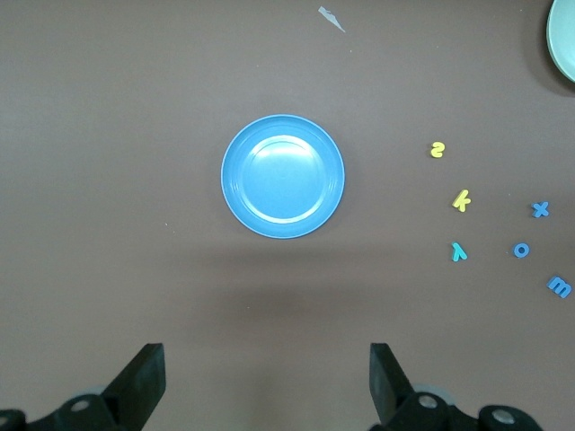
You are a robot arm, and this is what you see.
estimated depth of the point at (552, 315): 60.8 centimetres
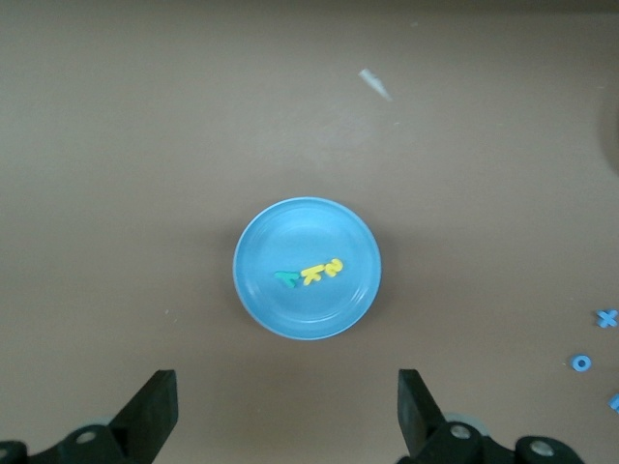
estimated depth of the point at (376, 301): 53.4 centimetres
